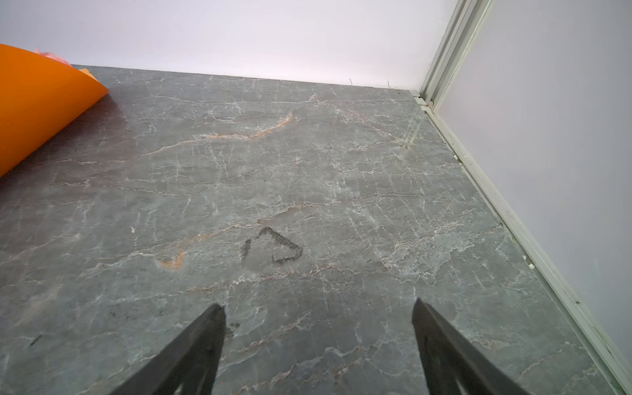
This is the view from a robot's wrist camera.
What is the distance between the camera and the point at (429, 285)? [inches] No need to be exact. 7 in
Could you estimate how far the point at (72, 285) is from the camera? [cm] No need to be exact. 15 cm
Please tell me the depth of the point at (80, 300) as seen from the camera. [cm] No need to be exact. 15 cm
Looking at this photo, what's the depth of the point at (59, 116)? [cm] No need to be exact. 23 cm
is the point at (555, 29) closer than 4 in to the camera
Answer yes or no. no
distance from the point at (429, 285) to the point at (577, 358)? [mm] 107 mm
